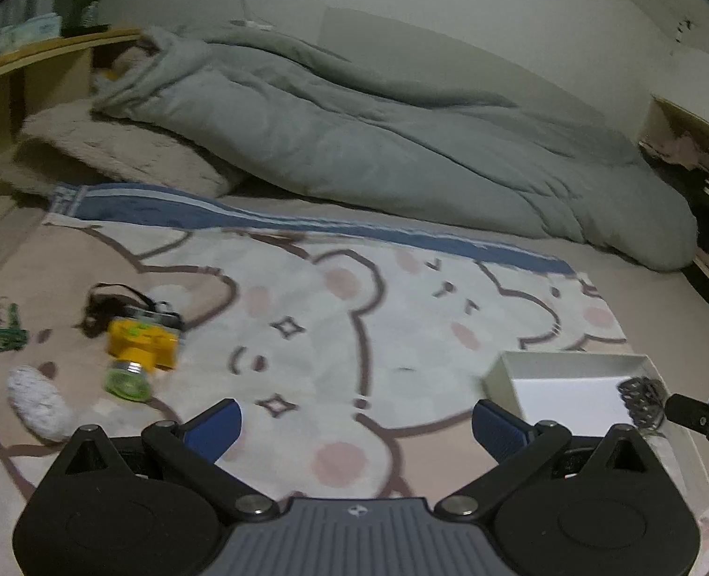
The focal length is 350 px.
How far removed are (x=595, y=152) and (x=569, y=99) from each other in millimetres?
281

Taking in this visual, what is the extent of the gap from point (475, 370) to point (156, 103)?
0.599 m

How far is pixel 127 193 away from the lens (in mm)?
441

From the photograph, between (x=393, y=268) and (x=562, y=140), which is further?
(x=562, y=140)

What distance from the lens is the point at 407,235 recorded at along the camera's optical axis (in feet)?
1.861

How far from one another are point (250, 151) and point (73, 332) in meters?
0.395

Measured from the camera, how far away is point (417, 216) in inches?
26.20

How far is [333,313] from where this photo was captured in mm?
403

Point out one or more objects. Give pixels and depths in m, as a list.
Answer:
- cartoon-bear printed blanket (358, 307): 0.416 m
- yellow toy (139, 347): 0.275 m
- fluffy beige pillow (118, 152): 0.429 m

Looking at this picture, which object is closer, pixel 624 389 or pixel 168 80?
pixel 624 389

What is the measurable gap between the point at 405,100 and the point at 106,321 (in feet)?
2.776

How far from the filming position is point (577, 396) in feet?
1.234

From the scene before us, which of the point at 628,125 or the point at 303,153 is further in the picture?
the point at 628,125

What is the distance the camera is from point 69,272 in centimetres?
33.6

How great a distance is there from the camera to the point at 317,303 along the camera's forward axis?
409 mm

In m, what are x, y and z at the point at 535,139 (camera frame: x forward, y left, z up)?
(0.871, -0.526, 0.451)

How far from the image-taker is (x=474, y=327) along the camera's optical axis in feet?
1.443

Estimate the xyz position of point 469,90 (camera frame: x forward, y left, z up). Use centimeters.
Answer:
(89.1, -33.8, 59.8)
